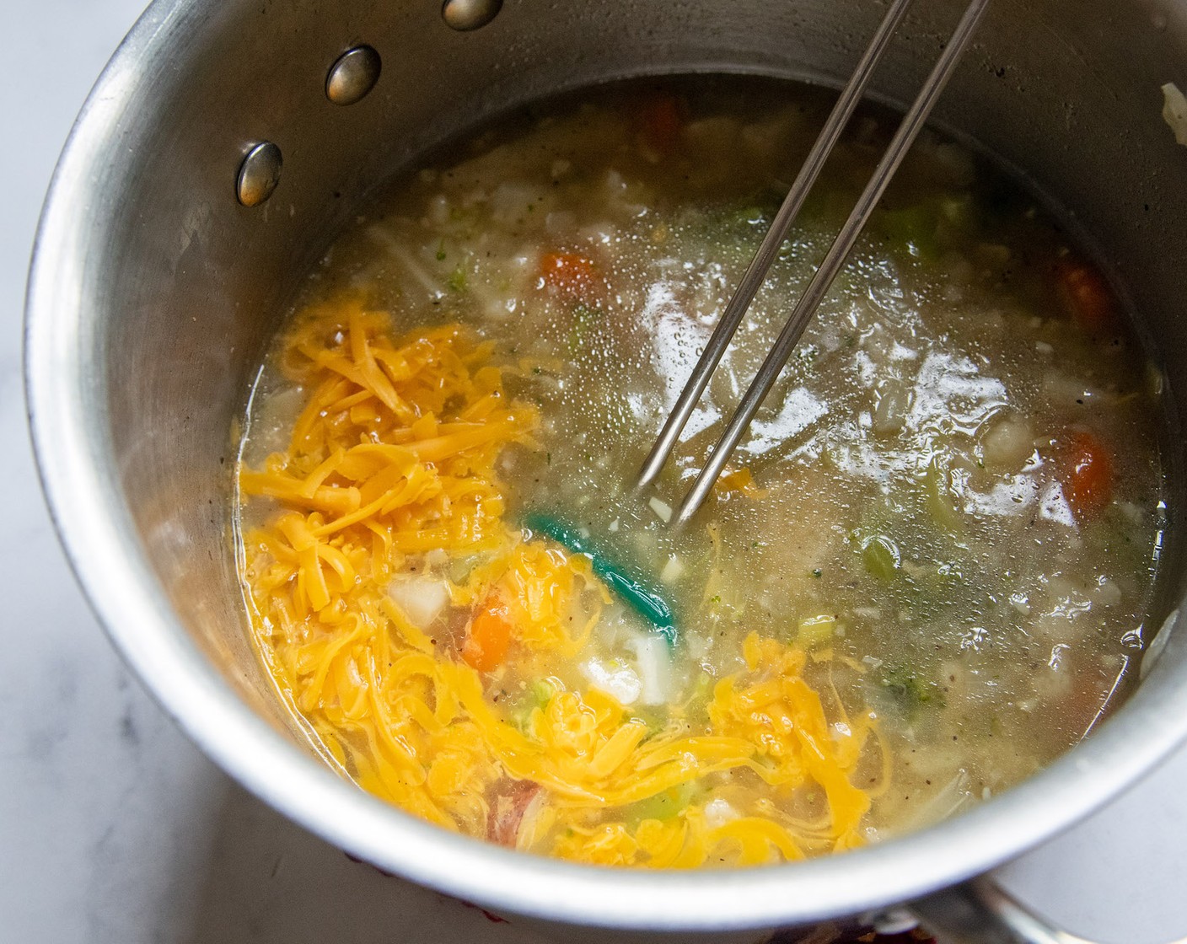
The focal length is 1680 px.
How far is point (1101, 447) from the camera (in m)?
0.35
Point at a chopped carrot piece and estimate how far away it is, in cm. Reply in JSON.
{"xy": [1087, 474], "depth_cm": 34.3}
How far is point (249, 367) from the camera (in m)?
0.35
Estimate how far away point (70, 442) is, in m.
0.27
